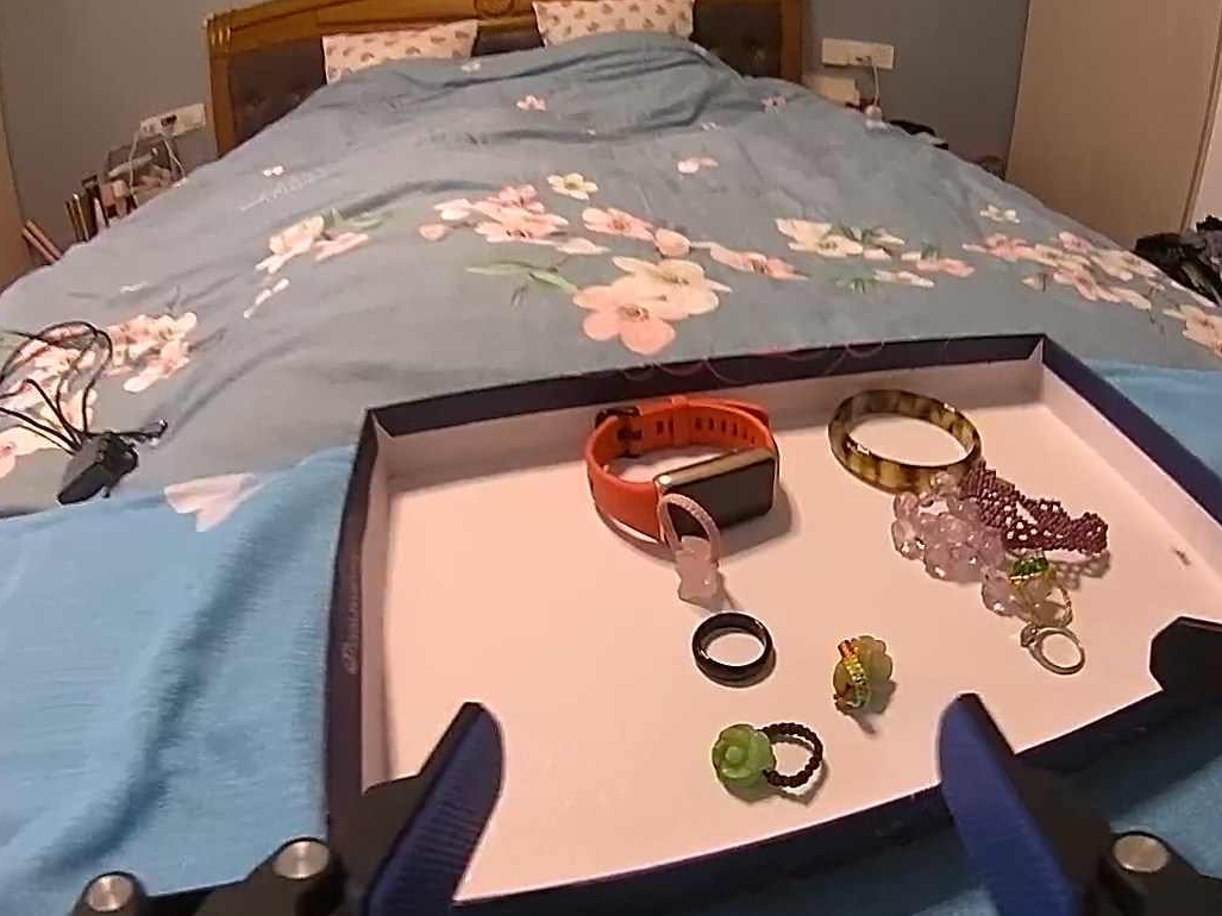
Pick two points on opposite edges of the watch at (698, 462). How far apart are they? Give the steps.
Real span ≈ 6.1 cm
Opposite edges: (589, 480), (777, 450)
Span in the image = √((777 − 589)² + (480 − 450)²) = 190 px
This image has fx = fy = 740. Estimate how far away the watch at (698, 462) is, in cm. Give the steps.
Distance from the camera = focal length × real span ÷ span in the image = 740 × 6.1 ÷ 190 = 23.8 cm
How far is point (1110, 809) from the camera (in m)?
0.163
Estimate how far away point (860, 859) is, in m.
0.153
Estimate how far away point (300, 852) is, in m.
0.068
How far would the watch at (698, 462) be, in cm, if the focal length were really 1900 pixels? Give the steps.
Distance from the camera = focal length × real span ÷ span in the image = 1900 × 6.1 ÷ 190 = 61.0 cm
